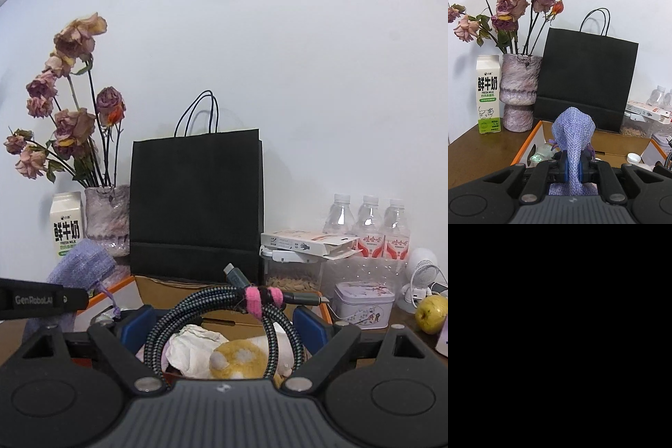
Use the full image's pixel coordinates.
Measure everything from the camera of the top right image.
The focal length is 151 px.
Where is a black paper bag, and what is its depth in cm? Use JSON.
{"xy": [586, 77], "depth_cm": 39.3}
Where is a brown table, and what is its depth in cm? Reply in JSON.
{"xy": [463, 150], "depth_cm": 30.7}
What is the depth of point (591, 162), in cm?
10.5
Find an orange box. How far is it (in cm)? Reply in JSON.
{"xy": [526, 146], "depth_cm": 27.4}
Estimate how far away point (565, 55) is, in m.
0.378
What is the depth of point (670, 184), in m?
0.061
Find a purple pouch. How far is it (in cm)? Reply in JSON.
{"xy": [573, 132], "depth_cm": 14.4}
